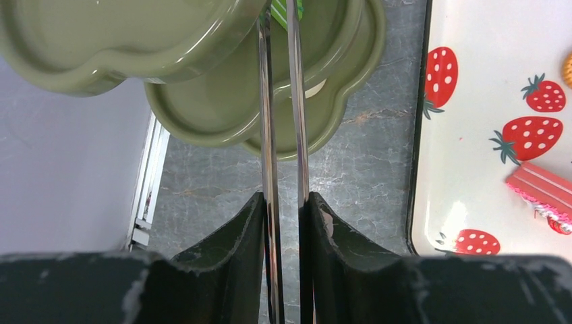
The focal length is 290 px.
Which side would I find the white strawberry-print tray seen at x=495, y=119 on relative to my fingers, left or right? Right.
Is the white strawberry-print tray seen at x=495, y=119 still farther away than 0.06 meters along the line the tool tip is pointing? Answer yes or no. Yes.
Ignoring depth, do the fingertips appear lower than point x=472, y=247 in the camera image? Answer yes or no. No.
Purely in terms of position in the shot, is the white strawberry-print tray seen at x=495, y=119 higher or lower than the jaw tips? Higher.
